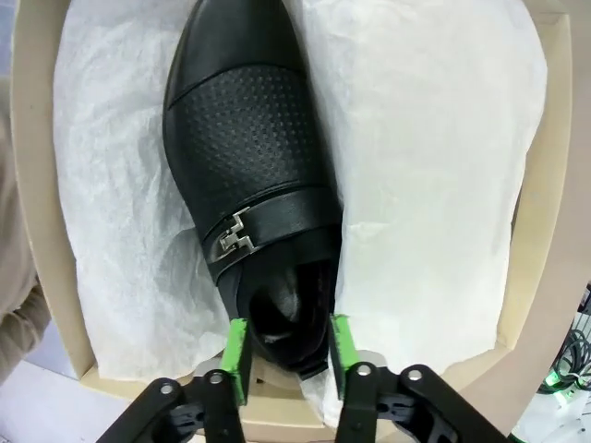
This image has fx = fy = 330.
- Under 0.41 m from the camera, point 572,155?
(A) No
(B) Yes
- (B) Yes
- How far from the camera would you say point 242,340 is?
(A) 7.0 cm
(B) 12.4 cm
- (B) 12.4 cm
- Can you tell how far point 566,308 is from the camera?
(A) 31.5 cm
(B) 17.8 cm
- (A) 31.5 cm
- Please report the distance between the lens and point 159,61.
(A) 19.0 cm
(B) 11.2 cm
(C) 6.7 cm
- (A) 19.0 cm
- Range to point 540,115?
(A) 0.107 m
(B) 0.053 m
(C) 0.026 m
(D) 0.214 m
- (D) 0.214 m
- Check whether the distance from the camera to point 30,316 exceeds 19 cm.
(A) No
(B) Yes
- (B) Yes
